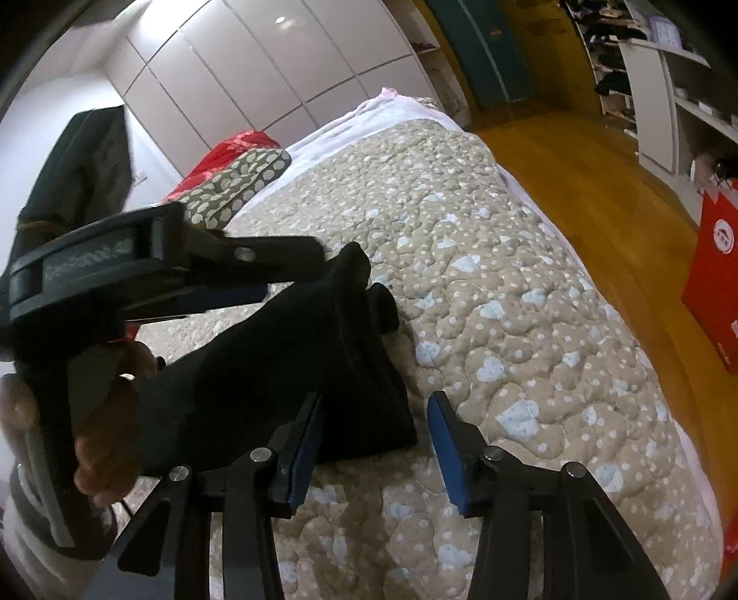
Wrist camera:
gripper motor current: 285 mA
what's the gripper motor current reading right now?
285 mA
i need the depth for the spot seen at (286, 369)
[m] Format: JSON
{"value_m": 0.137}
For this image, is the camera closer to point (576, 455) or not, when compared with the green spotted pillow seen at (235, 180)? Format: JSON
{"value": true}
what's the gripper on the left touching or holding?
a piece of black cloth
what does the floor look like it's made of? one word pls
wood
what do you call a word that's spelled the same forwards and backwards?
it's called a palindrome.
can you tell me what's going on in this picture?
a hand holds a black gripper by some dark fabric on a quilted bed, with another gripper's two fingers in front and a bedroom with shelves behind.
